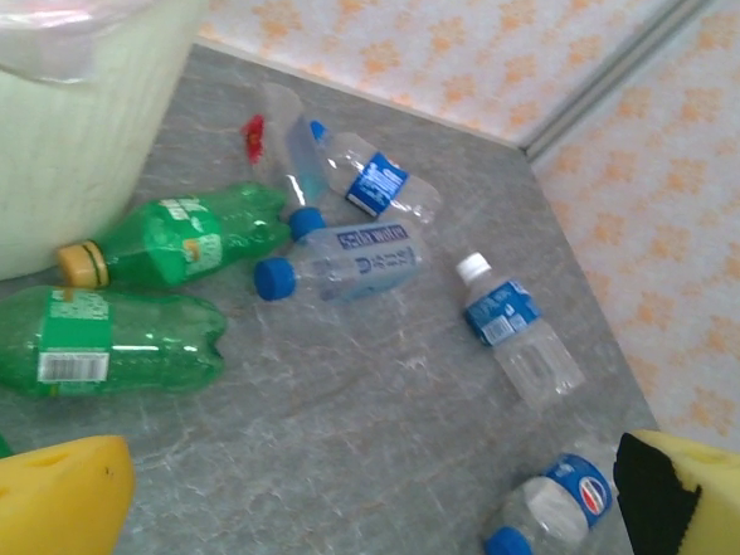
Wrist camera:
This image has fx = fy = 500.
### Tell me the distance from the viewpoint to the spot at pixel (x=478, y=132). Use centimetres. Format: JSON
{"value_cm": 81.3}

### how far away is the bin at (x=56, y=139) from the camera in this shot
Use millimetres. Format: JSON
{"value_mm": 223}

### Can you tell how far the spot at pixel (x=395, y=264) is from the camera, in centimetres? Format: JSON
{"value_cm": 42.5}

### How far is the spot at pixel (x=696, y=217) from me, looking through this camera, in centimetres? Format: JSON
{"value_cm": 65.3}

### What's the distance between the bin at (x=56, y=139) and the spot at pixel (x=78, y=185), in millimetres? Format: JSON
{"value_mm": 47}

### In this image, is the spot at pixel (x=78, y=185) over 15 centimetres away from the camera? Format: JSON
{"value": true}

